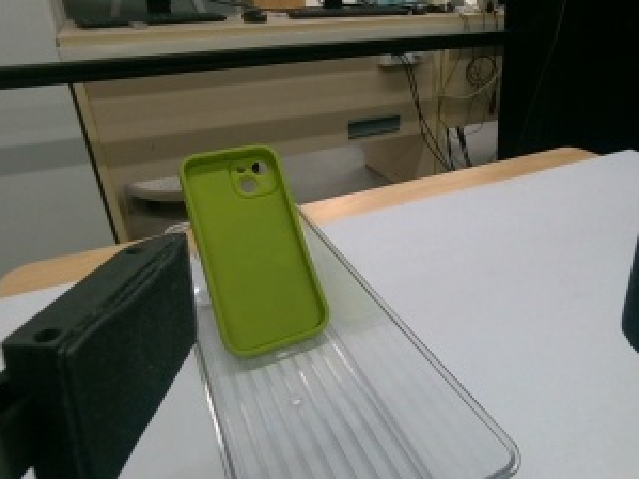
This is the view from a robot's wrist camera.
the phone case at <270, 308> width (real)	8 centimeters
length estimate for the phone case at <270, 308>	15 centimeters
